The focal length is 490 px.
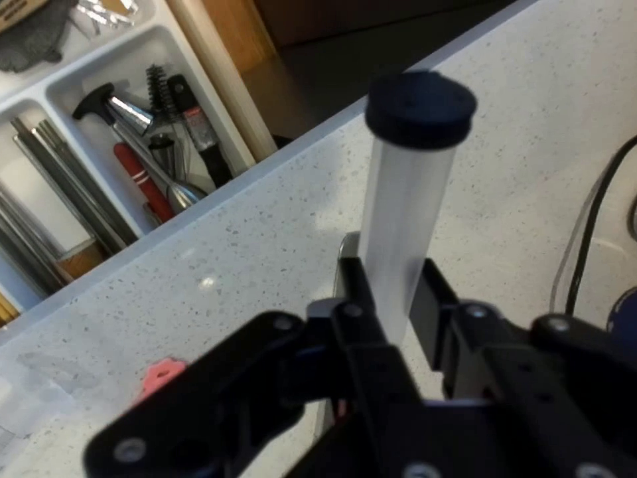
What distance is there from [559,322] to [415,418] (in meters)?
0.059

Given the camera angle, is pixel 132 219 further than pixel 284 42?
No

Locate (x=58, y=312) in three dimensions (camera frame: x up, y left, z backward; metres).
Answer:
(-0.048, 0.172, -0.314)

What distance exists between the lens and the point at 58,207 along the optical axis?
1.431ft

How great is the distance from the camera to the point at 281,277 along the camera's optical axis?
376 mm

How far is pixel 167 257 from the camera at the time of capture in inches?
13.17

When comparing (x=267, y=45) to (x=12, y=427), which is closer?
(x=12, y=427)

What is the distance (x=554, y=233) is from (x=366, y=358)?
450 mm

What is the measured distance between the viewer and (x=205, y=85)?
0.424m

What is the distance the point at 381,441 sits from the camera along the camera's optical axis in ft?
0.246

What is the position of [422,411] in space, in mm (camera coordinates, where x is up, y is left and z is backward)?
(-30, -18, -86)

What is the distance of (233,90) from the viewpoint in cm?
39.6

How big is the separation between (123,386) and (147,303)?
0.215 feet

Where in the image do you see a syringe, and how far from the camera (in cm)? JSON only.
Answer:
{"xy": [409, 186], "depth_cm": 13.8}

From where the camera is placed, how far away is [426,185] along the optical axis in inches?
5.42

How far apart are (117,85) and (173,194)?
0.107 m

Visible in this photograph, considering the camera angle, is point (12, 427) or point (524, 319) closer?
point (12, 427)

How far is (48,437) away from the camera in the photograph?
1.093ft
